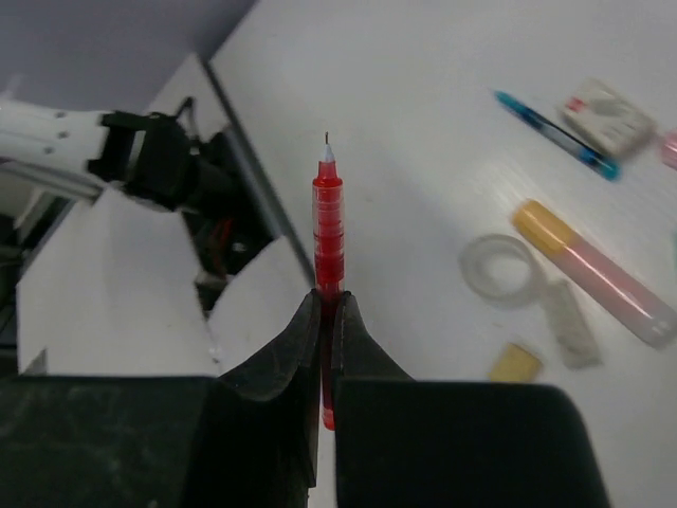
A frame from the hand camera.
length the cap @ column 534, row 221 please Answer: 1.6 inches
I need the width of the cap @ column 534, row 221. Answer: 0.9 inches
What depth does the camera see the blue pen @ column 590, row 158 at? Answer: 11.1 inches
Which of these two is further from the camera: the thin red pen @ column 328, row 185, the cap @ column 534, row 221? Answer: The cap
